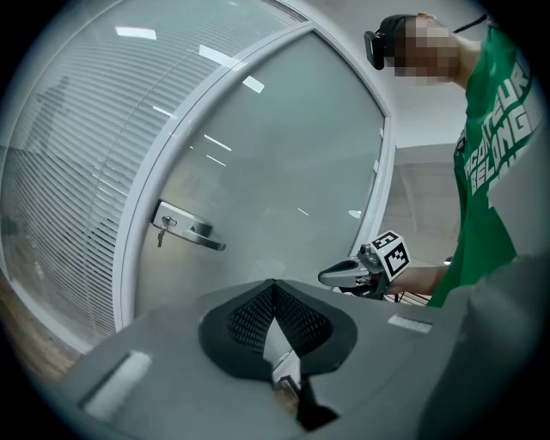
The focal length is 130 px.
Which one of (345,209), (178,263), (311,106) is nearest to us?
(178,263)

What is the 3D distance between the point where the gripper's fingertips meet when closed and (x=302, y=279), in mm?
500

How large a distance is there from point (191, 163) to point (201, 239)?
209 millimetres

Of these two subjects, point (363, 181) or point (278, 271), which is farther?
point (363, 181)

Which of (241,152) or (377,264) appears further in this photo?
(241,152)

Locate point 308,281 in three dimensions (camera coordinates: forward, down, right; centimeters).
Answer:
(55.8, 30.0, 15.4)

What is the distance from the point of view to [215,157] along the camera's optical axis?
333 mm

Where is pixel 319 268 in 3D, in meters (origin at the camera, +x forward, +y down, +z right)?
(0.578, 0.246, 0.211)

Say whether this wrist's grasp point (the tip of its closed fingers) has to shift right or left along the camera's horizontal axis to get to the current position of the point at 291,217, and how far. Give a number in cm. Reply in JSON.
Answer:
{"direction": "right", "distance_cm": 5.4}

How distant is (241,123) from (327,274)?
1.555 ft

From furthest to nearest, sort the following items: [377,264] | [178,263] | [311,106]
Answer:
1. [311,106]
2. [178,263]
3. [377,264]

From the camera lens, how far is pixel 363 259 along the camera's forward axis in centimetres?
25.5

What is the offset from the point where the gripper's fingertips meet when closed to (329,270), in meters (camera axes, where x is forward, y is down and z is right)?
(0.161, 0.068, 0.116)

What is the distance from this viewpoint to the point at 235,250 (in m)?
0.398

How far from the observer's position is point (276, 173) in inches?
16.52

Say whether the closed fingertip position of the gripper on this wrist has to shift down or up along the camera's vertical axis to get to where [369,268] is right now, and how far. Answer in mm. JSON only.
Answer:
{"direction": "down", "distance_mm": 52}

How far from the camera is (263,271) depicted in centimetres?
45.4

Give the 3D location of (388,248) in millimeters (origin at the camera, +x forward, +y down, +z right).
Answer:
(202, 62, 220)

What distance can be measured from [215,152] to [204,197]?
13.2cm

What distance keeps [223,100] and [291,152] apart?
0.938ft

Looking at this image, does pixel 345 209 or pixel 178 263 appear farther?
pixel 345 209

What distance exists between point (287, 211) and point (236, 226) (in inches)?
7.18

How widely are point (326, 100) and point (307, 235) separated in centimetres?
64.0

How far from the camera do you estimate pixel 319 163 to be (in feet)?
1.610

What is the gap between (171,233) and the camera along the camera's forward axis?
30.2 cm

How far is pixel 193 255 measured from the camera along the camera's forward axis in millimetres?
344

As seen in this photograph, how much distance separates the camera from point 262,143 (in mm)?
383
